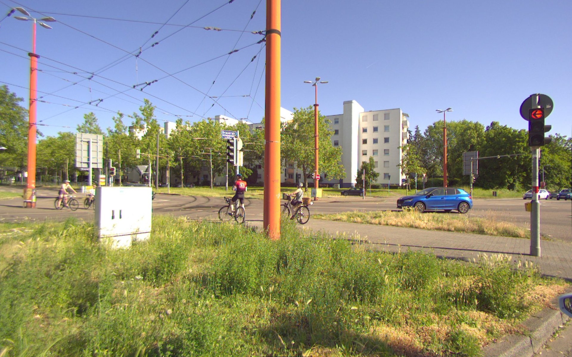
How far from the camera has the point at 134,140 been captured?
147ft

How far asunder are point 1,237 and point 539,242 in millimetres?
14024

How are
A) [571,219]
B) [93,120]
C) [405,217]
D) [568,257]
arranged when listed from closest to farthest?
[568,257] → [405,217] → [571,219] → [93,120]

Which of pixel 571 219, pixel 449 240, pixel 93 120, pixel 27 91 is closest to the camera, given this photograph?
pixel 449 240

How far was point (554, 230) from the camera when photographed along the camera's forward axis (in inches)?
388

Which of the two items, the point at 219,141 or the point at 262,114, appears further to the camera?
the point at 219,141

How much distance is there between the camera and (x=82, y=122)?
5484 cm

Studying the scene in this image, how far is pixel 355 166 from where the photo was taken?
240 feet

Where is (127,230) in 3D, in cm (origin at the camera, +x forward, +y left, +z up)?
(691, 378, -114)

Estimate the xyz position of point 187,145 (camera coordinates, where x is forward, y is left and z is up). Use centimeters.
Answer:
(5900, 2018, 679)

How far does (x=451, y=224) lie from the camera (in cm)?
1044

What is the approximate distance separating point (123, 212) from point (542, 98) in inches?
389

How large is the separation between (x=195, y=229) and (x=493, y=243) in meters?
7.93

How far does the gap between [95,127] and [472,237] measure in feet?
207

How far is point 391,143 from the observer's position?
70009mm

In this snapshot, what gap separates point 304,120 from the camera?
57.2m

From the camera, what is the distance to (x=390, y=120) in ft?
231

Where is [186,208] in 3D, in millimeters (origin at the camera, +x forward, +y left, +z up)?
(19663, 6840, -1764)

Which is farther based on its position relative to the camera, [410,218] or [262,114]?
[410,218]

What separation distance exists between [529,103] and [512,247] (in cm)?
329

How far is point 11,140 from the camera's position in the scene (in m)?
54.0

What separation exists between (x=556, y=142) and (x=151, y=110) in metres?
86.6

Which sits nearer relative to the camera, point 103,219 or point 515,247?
point 103,219
